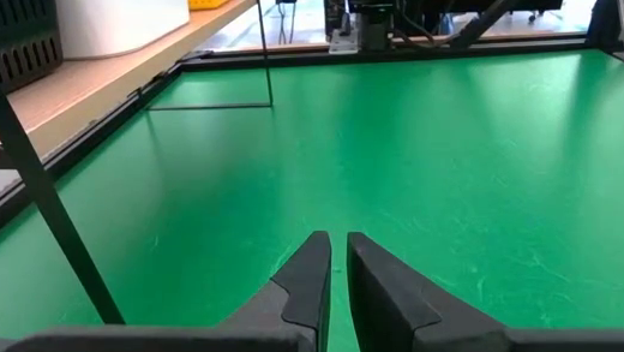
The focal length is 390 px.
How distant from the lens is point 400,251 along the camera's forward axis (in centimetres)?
30.5

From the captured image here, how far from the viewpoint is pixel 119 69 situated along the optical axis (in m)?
0.24

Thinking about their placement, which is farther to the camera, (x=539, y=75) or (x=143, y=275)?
(x=539, y=75)

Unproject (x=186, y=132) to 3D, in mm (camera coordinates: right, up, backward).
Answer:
(-173, 59, -532)

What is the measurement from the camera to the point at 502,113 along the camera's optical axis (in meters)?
0.50

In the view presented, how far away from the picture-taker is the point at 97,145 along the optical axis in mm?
519

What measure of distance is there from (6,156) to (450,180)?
1.135ft

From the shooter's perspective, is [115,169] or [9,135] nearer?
[9,135]

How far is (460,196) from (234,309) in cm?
22.4

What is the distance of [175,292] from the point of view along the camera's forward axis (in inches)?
11.17

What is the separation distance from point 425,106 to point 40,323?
48.8cm

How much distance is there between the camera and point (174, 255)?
31.9 cm

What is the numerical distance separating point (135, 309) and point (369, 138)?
312 millimetres

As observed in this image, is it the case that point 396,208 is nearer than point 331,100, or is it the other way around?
point 396,208

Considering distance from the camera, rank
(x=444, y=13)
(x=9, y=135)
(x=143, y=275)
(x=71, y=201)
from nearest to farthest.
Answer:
(x=9, y=135), (x=143, y=275), (x=71, y=201), (x=444, y=13)

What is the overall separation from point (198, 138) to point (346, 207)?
250 millimetres

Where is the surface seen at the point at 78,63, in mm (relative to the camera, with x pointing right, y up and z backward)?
(-155, 75, -254)

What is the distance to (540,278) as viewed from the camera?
0.891 ft

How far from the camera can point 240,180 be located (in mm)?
412

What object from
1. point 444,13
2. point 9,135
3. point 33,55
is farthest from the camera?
point 444,13

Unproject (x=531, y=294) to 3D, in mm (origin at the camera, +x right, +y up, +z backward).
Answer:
(146, -79, -260)

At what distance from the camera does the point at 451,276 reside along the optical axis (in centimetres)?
27.8

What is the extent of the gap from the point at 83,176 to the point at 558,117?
577 millimetres
